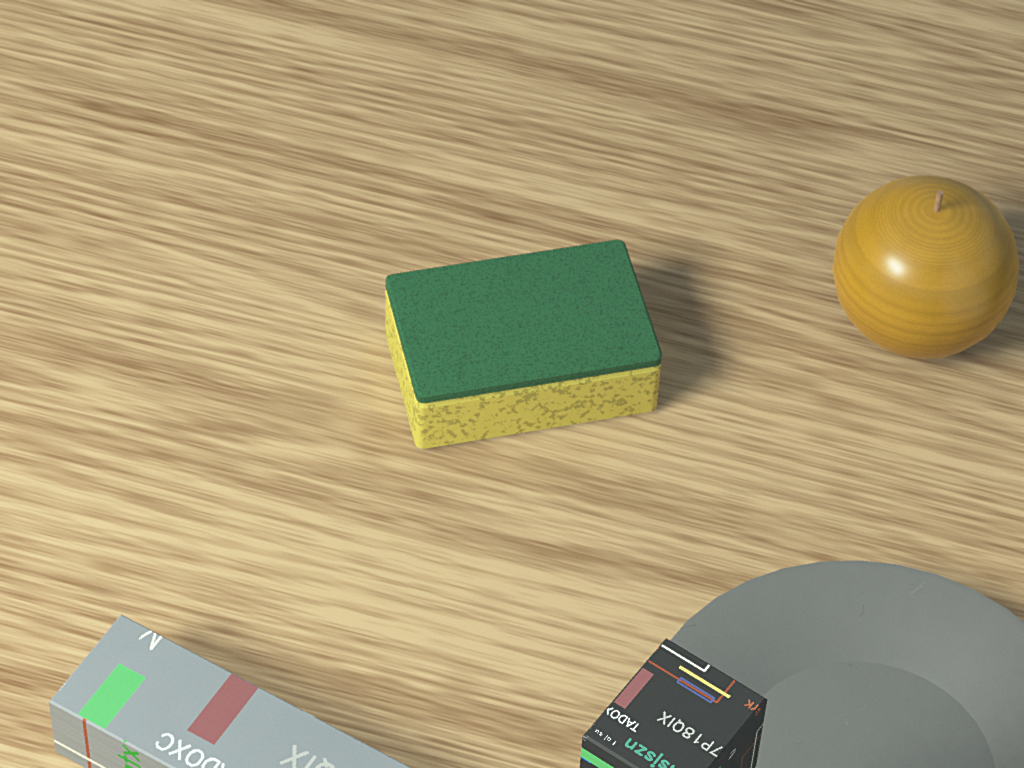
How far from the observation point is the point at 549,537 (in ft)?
4.199

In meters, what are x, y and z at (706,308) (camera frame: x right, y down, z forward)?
(0.080, -0.031, 1.356)

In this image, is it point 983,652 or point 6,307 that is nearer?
point 983,652

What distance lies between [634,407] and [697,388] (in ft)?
0.103

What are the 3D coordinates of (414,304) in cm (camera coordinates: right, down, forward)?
(-3.9, -3.2, 130.5)

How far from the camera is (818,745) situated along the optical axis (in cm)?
121.9

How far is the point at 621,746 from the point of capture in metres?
1.005

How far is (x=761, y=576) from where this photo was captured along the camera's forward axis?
125.0cm

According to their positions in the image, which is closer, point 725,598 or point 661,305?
point 725,598

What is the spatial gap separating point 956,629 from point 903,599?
0.076ft

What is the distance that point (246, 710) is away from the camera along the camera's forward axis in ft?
3.883

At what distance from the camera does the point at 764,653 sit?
1.238 m

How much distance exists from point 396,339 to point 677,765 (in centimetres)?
34.9

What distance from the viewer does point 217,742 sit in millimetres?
1175

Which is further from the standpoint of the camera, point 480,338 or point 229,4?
point 229,4

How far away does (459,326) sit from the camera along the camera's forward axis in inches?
51.14

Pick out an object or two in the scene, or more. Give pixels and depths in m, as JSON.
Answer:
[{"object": "sponge", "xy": [521, 343], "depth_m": 1.294}]

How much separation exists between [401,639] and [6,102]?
12.91 inches
